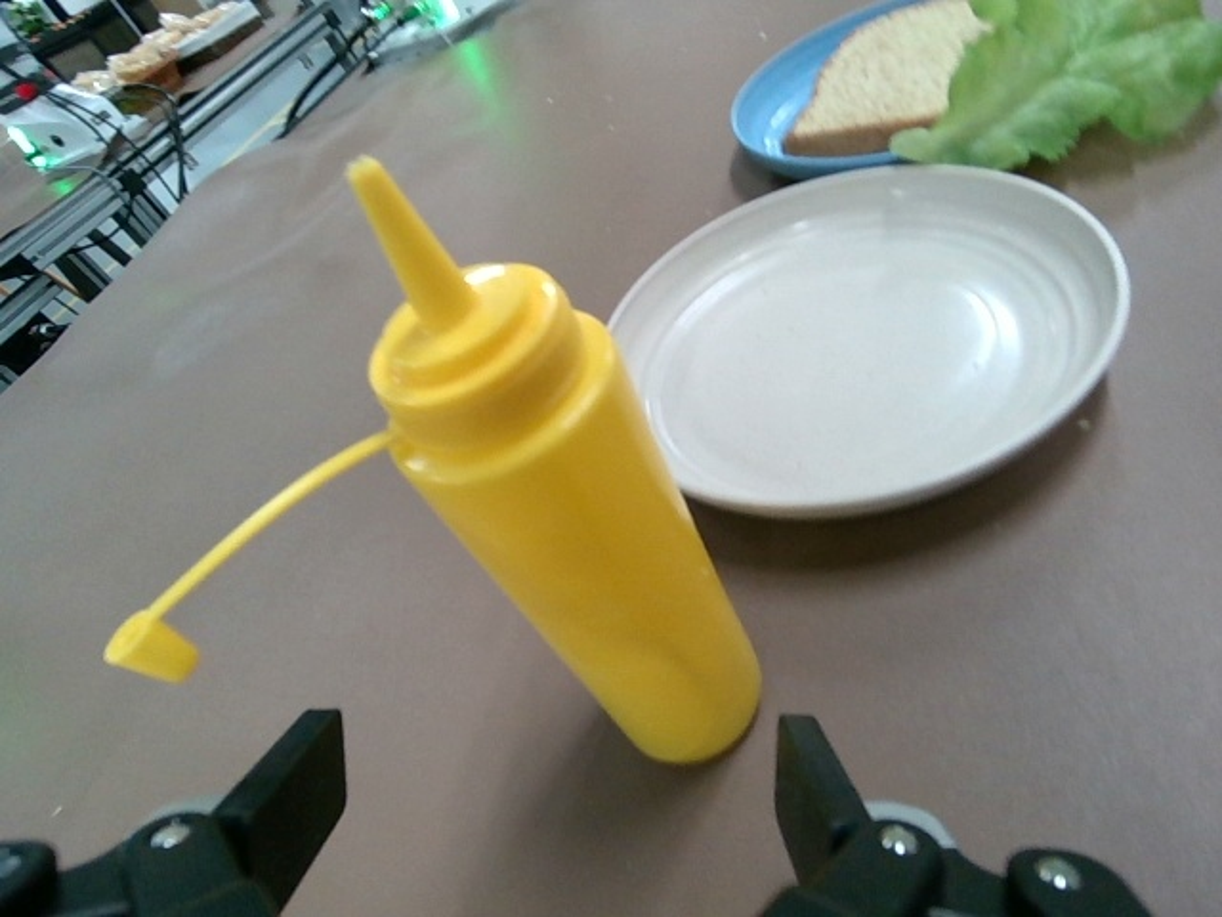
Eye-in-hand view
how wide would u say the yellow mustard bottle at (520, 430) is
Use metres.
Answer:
0.044
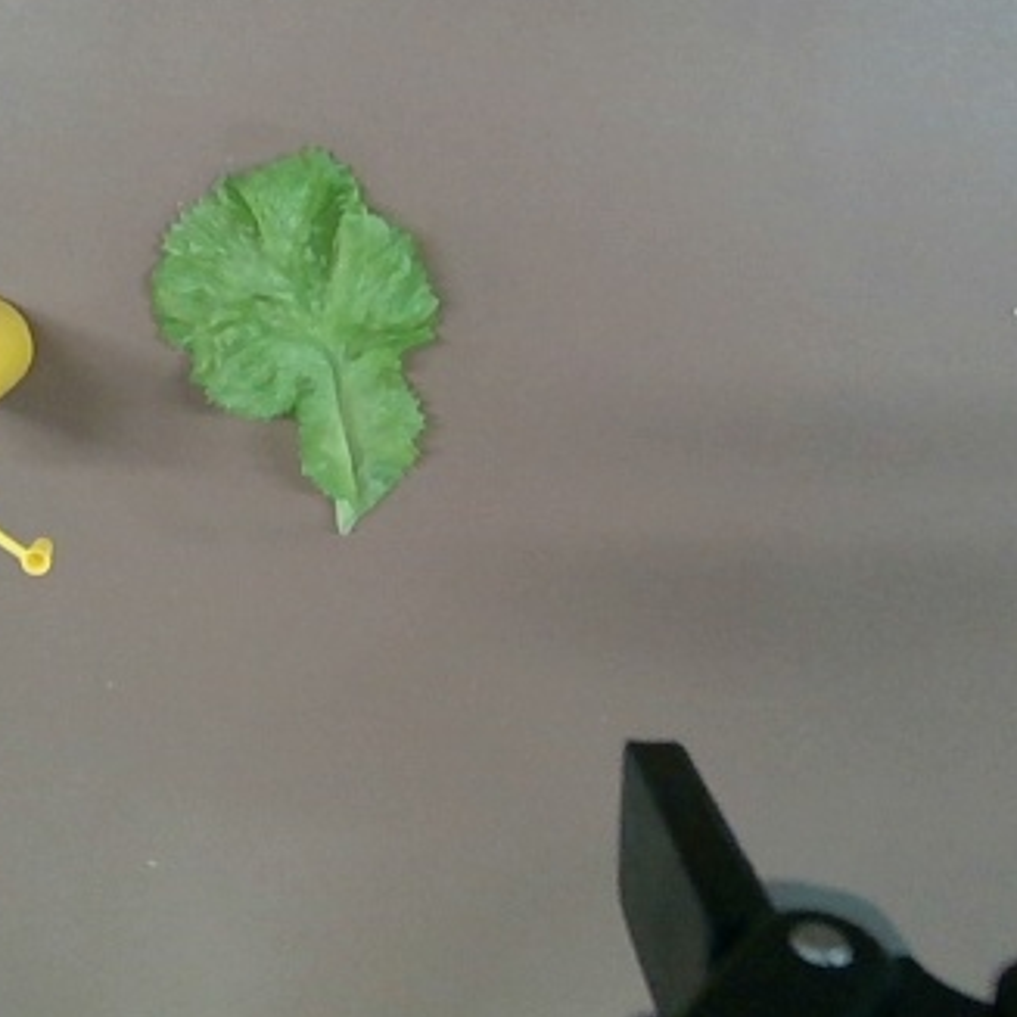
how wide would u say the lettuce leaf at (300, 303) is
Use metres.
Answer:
0.142
